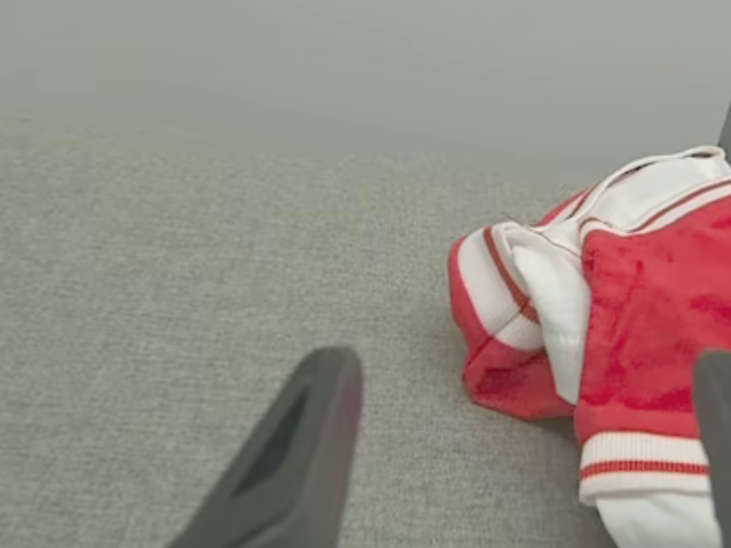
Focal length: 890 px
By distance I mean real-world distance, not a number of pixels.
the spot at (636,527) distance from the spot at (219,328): 14.5cm
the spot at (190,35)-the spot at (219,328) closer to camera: The spot at (219,328)
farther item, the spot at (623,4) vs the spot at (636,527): The spot at (623,4)
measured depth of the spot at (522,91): 69.2cm
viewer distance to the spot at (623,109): 68.8cm
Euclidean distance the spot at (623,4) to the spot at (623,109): 8.3cm
